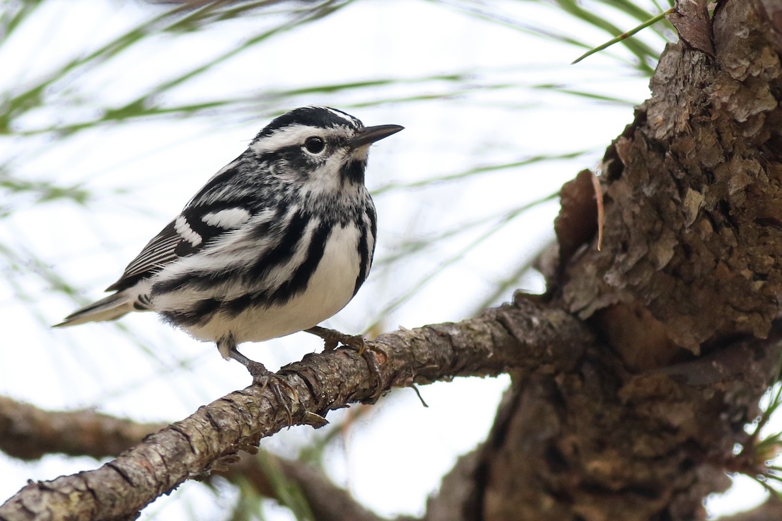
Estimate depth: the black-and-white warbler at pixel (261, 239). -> ~33.2 cm
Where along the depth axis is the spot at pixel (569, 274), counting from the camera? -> ~32.4 cm
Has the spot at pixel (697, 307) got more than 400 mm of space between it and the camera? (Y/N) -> N
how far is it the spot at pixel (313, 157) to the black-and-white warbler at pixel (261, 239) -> ~4.5 cm
